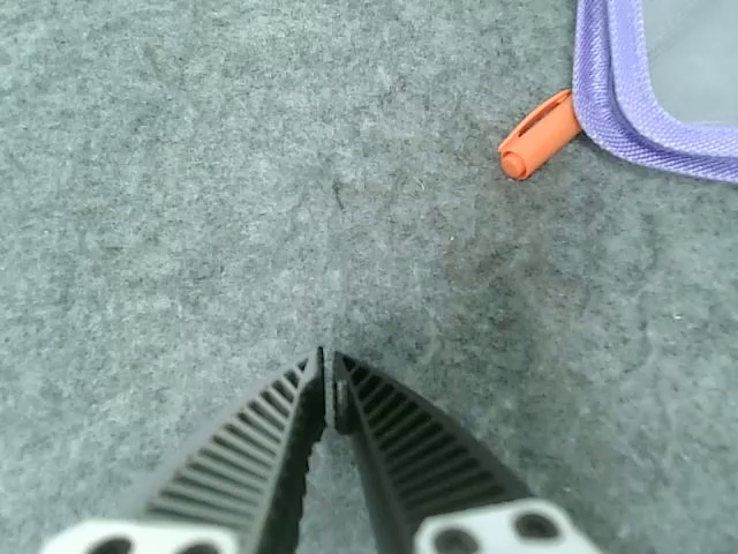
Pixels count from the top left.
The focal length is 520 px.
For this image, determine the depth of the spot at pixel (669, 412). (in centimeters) Maybe 15.7 centimeters.
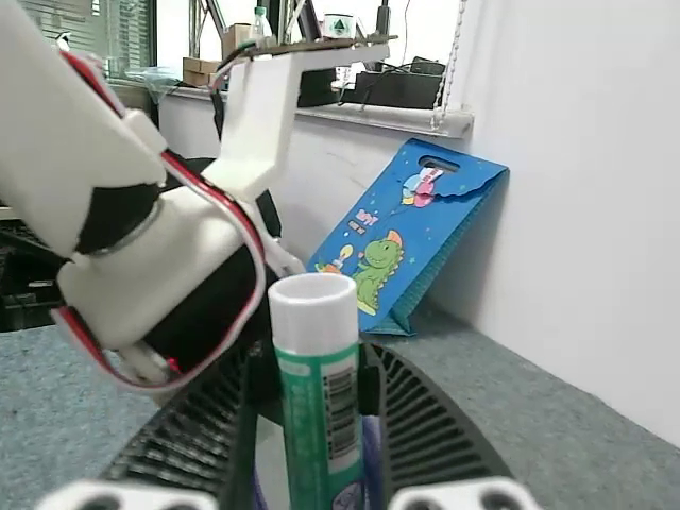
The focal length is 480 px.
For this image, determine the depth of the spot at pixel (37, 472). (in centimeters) Maybe 34.4 centimeters.
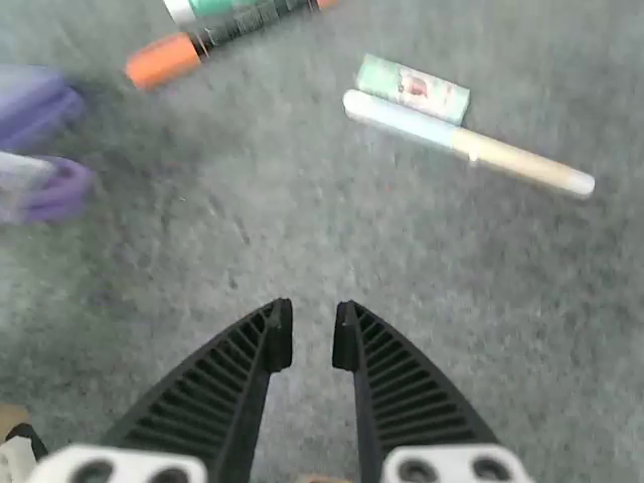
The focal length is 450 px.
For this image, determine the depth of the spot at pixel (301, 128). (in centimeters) Maybe 27.2 centimeters.
